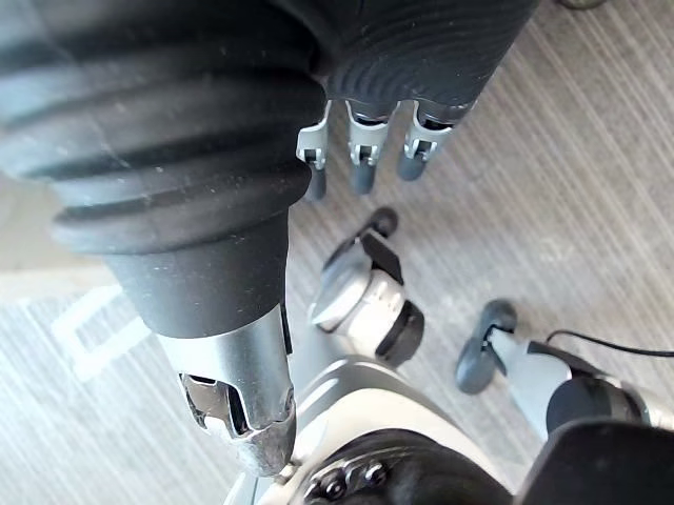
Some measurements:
How far do you reckon the spot at (155, 448) is from the spot at (255, 319)?
a. 0.859 meters
b. 0.411 meters
c. 0.197 meters
a. 0.859 meters
How far do you reckon the spot at (456, 483) is from the spot at (88, 59)?
a. 0.032 meters
b. 0.066 meters
c. 0.134 meters
c. 0.134 meters
How far do you reckon the spot at (125, 338) is from the spot at (217, 385)?
a. 0.766 meters
b. 0.419 meters
c. 0.229 meters
d. 0.125 meters
a. 0.766 meters
Tell me the distance between the camera and the spot at (255, 319).
a. 0.068 meters
b. 0.032 meters
a. 0.068 meters
Is it the spot at (88, 59) or the spot at (455, 287) that's closer to the camera?
a. the spot at (88, 59)
b. the spot at (455, 287)
a. the spot at (88, 59)
So how far away from us is the spot at (217, 385) in this picture?
a. 0.071 meters
b. 0.142 meters
a. 0.071 meters
Range to the spot at (155, 448)?
a. 1.077 meters
b. 0.489 meters
c. 0.726 meters
c. 0.726 meters
